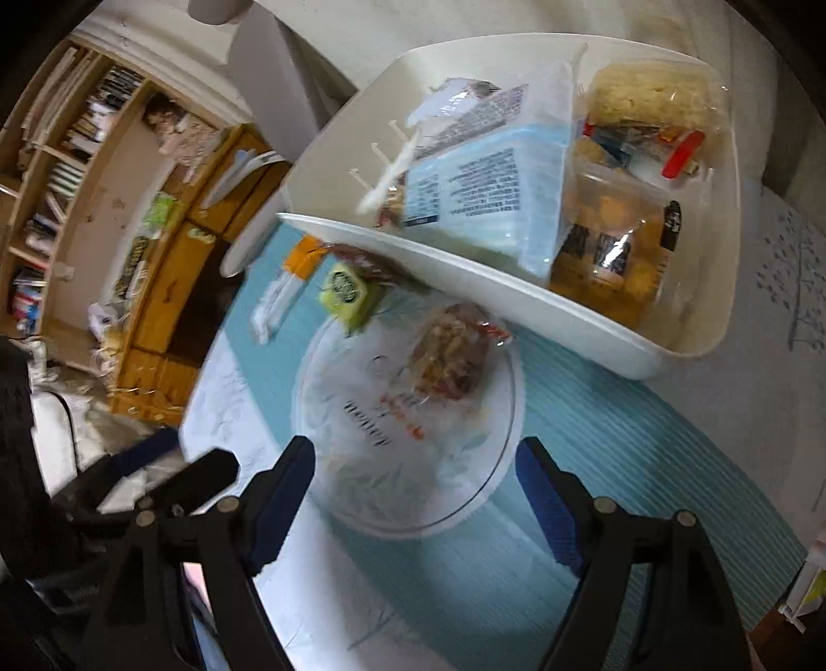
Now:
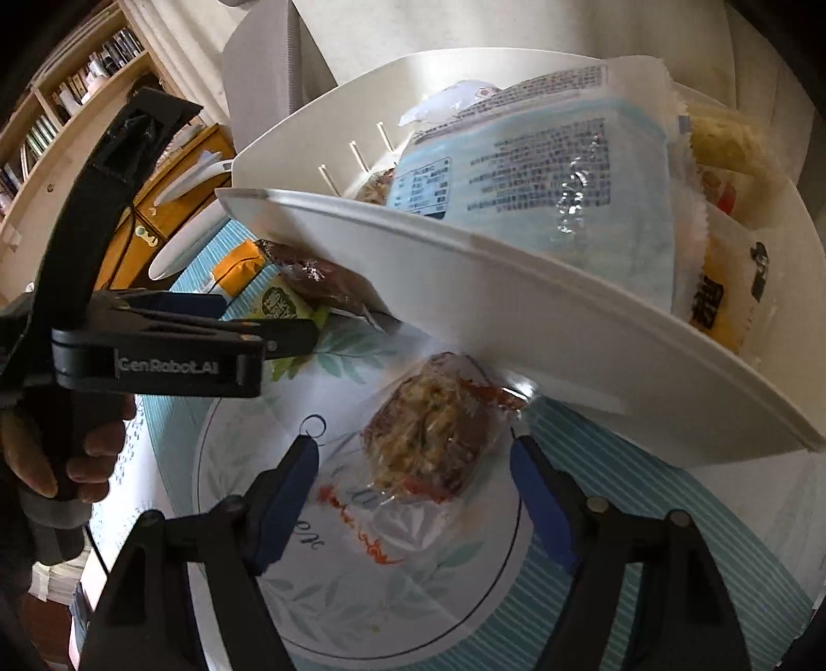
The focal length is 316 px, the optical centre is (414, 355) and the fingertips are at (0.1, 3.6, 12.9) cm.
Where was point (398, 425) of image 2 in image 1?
[427, 352]
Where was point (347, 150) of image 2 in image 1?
[371, 151]
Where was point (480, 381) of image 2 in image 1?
[482, 320]
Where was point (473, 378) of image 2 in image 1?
[477, 318]
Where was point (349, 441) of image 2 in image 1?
[402, 370]
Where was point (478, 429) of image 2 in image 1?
[478, 351]
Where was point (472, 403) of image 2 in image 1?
[474, 335]
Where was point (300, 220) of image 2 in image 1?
[347, 235]
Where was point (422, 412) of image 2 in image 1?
[440, 343]
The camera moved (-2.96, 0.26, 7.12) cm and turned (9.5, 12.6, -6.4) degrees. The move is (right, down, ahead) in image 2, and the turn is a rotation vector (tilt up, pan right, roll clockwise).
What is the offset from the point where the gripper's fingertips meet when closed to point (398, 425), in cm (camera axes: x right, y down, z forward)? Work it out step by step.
In image 1: (427, 352)
Lens distortion: small
With the camera's turn undone = (427, 352) rotated by (-9.5, -12.6, 6.4) degrees = (354, 403)
Shift in x = 354 - 398 = -44 px
Pixels from centre = 354 - 414 = -60 px
Depth = (focal length * move right - pixels from centre * move ahead) / shift = (316 * (-2.96) - (-60) * 7.12) / (-44) = (-935.36 - (-427.2)) / (-44) = -508.16 / (-44) = 11.5 cm
Right of the camera = (x - centre x) * depth / focal length = (398 - 414) * 11.5 / 316 = -0.6 cm
Down from the camera = (y - centre y) * depth / focal length = (425 - 355) * 11.5 / 316 = 2.5 cm
From the fingertips = (right, down, depth) - fingertips = (-0.6, 2.5, 11.5) - (0.1, 3.6, 12.9) = (-0.7, -1.1, -1.4) cm
Is that point where the fingertips would close? maybe
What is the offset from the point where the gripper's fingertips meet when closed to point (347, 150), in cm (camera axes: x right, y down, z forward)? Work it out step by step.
In image 1: (371, 151)
Lens distortion: large, but it has little effect on this depth
With the camera's turn undone = (371, 151) rotated by (-9.5, -12.6, 6.4) degrees = (324, 204)
Shift in y = 204 - 150 = 54 px
Pixels from centre = 204 - 355 = -151 px
Depth = (focal length * move down - pixels from centre * move ahead) / shift = (316 * 0.26 - (-151) * 7.12) / 54 = (82.16 - (-1075.12)) / 54 = 1157.28 / 54 = 21.4 cm
Right of the camera: about -5.5 cm
Down from the camera: about -16.6 cm
From the fingertips = (right, down, depth) - fingertips = (-5.5, -16.6, 21.4) - (0.1, 3.6, 12.9) = (-5.6, -20.2, 8.5) cm
Is that point where the fingertips would close? no
